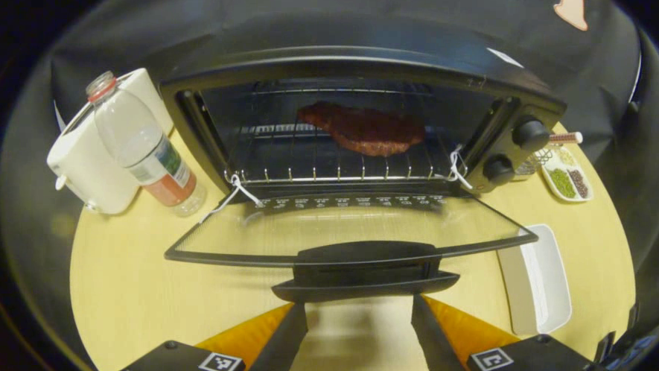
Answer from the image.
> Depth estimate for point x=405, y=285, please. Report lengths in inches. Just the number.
5
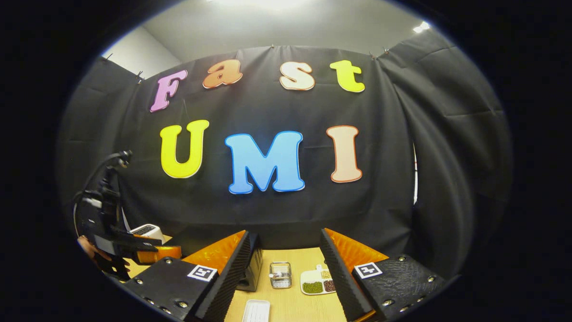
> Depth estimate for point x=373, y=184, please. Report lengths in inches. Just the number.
27
